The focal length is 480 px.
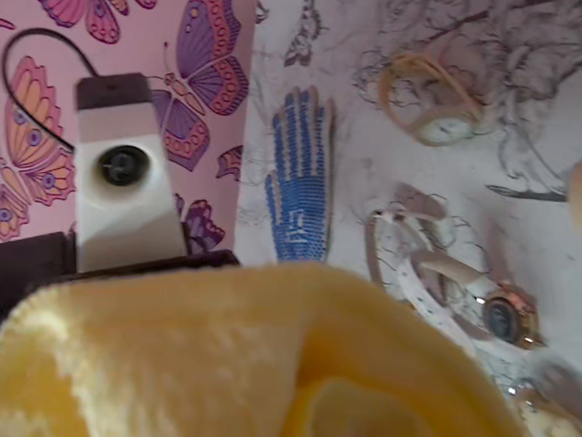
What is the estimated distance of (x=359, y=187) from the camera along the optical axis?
0.418 meters

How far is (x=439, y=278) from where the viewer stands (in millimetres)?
340

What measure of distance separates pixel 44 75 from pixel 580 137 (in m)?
0.584

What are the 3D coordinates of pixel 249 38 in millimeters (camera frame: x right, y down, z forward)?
(-65, -244, 693)

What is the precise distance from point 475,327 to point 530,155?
99 millimetres

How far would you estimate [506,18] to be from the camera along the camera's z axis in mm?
290

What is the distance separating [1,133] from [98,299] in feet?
2.150

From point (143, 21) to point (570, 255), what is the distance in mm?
554

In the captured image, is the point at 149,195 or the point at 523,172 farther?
the point at 523,172

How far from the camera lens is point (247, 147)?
2.088 feet

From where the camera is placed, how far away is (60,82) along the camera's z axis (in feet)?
1.958

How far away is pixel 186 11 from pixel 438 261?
0.503m

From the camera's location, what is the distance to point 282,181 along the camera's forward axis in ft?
1.757

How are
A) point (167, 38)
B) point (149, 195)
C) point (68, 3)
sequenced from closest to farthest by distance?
point (149, 195) → point (68, 3) → point (167, 38)

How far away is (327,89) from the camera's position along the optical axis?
1.493ft

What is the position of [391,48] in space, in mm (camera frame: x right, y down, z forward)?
(70, -118, 375)

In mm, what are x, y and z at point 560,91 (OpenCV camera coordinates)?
(127, -59, 265)

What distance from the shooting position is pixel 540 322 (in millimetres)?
281

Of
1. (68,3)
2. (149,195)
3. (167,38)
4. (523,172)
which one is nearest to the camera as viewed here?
(149,195)

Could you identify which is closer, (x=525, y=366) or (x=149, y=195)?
(x=149, y=195)

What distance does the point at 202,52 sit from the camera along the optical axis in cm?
66.8

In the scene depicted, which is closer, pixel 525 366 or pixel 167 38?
pixel 525 366

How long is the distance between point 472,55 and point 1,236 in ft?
2.049
